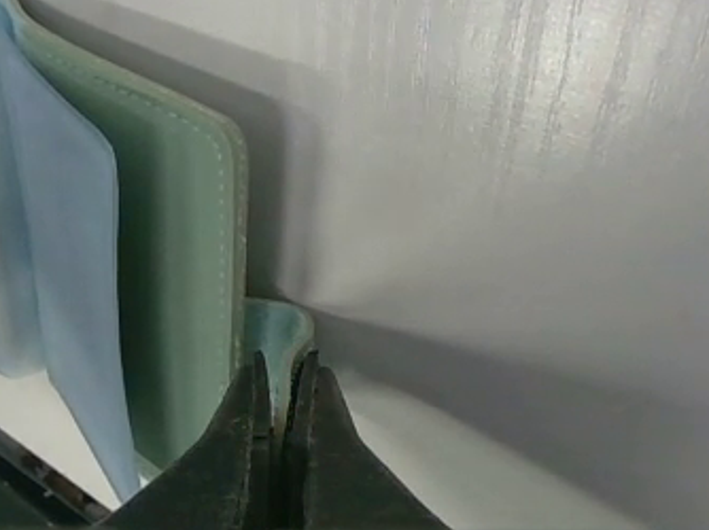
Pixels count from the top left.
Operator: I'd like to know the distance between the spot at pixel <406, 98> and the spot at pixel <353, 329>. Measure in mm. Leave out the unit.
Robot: 47
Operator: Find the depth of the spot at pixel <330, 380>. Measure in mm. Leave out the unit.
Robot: 136
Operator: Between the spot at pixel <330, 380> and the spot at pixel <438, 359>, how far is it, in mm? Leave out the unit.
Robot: 21
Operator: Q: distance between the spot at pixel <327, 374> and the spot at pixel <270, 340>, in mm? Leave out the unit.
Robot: 22
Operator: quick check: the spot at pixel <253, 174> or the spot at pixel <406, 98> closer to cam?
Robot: spot at pixel <406, 98>
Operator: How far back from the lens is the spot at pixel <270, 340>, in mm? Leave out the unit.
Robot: 157
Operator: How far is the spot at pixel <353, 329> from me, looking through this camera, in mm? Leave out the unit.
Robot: 154
